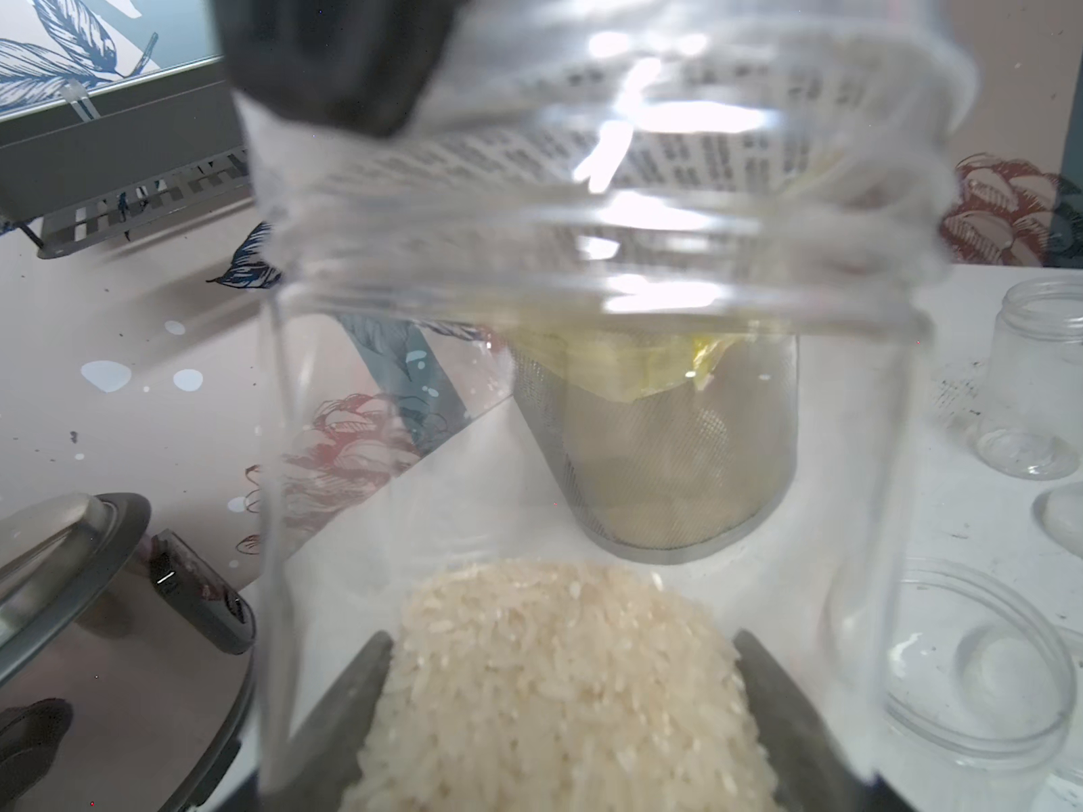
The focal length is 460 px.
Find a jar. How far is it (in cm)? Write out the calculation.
Location: (1061, 323)
Endpoints: (1026, 478), (1070, 276)
Apparent size = sqrt((1070 - 1026)^2 + (478 - 276)^2) = 207 px
Real size ≈ 13.0 cm
Depth = focal length * real size / apparent size = 460 * 13.0 / 207 = 28.9 cm
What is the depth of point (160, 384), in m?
0.47
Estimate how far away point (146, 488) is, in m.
0.48
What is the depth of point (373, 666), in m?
0.09
